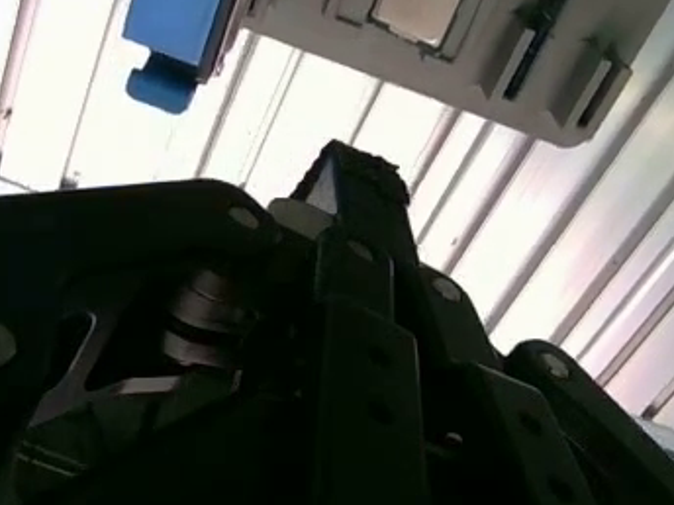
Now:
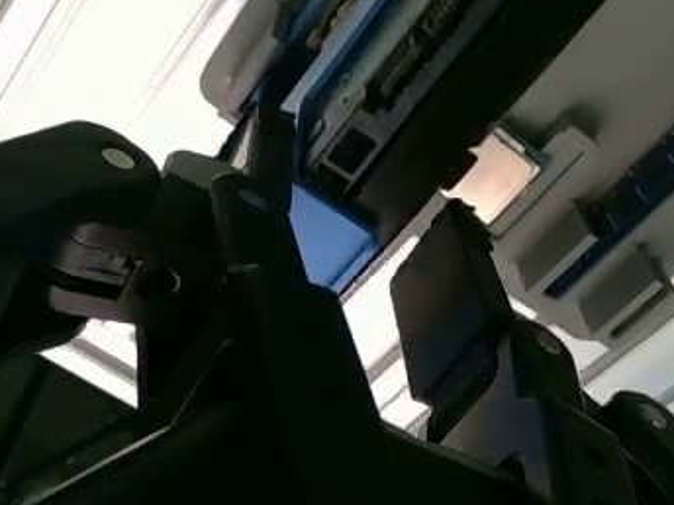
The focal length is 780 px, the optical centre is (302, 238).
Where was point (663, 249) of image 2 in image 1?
[614, 38]
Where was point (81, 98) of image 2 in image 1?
[74, 29]
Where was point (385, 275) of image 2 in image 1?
[371, 128]
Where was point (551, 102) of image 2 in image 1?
out of view
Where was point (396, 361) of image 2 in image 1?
hidden
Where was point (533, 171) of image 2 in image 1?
out of view
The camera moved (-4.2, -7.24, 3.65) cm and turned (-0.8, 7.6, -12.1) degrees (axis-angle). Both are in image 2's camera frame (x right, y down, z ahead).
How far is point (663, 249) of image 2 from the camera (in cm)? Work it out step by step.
In image 1: (614, 38)
Lens distortion: small
With the camera's turn undone = (614, 38) rotated by (0.8, -7.6, 12.1) degrees = (535, 92)
Parallax in y = 92 − 249 = -157 px
Pixels from centre = 92 − 238 = -146 px
Depth = (focal length × move down − pixels from centre × move ahead) ÷ parallax = (780 × (-7.24) − (-146) × 3.65) ÷ (-157) = (-5647.2 − (-532.9)) ÷ (-157) = -5114.3 ÷ (-157) = 32.6 cm
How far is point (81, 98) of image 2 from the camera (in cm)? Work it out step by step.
In image 1: (74, 29)
Lens distortion: small
With the camera's turn undone = (74, 29) rotated by (0.8, -7.6, 12.1) degrees = (10, -49)
Parallax in y = -49 − 98 = -147 px
Pixels from centre = -49 − 238 = -287 px
Depth = (focal length × move down − pixels from centre × move ahead) ÷ parallax = (780 × (-7.24) − (-287) × 3.65) ÷ (-147) = (-5647.2 − (-1047.55)) ÷ (-147) = -4599.65 ÷ (-147) = 31.3 cm
